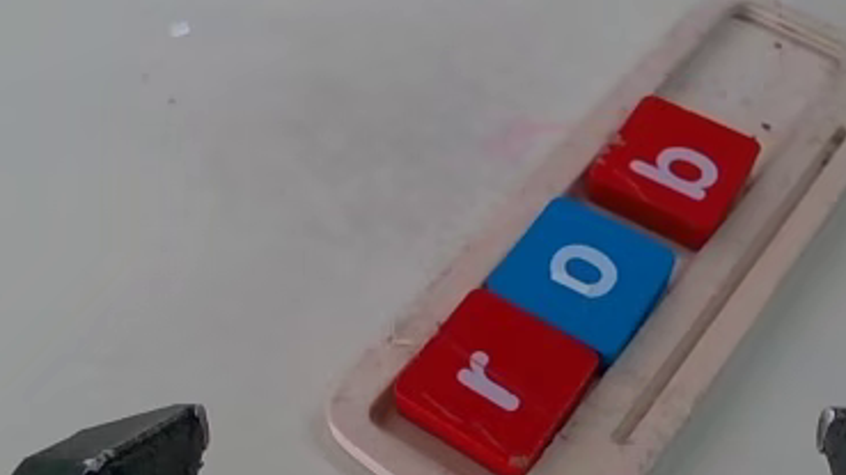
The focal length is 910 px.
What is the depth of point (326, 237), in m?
0.202
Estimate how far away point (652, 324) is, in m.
0.190
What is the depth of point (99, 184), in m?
0.209
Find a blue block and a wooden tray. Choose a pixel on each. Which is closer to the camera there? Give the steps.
Blue block: at (588, 274), depth ≈ 18.9 cm
Wooden tray: at (750, 63), depth ≈ 23.0 cm
Compare the depths: 18.9 < 23.0
Closer: blue block
